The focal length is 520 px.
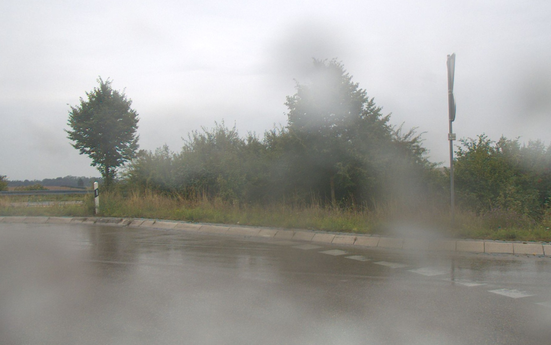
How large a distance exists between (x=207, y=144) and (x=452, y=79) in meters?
15.5

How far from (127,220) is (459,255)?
980cm

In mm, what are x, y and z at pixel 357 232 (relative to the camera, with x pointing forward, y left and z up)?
(11617, -1829, -1263)

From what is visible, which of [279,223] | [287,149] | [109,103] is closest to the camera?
[279,223]

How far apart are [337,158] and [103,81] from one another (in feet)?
47.1

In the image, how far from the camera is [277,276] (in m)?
7.60

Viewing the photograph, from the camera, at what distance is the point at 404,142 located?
861 inches

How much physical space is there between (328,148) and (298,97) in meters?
2.00

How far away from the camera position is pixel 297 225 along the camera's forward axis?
41.2ft

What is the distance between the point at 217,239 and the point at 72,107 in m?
15.1

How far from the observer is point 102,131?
86.8 ft

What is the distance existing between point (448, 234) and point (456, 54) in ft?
11.9

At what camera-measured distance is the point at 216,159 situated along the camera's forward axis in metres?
21.0

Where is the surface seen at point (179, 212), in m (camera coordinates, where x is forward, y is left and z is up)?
(16.76, 3.05, -1.20)

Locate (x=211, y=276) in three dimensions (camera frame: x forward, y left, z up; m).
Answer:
(7.65, 0.92, -1.43)

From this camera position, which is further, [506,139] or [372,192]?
[506,139]

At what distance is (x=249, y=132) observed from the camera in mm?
25424

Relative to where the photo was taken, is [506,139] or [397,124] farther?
[506,139]

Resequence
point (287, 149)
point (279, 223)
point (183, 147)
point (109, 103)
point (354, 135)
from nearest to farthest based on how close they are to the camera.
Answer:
point (279, 223), point (287, 149), point (354, 135), point (183, 147), point (109, 103)

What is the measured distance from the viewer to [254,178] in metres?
21.0

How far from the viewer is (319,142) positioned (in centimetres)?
1963

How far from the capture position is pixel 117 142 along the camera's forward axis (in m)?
26.8

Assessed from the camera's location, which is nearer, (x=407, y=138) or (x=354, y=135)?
(x=354, y=135)
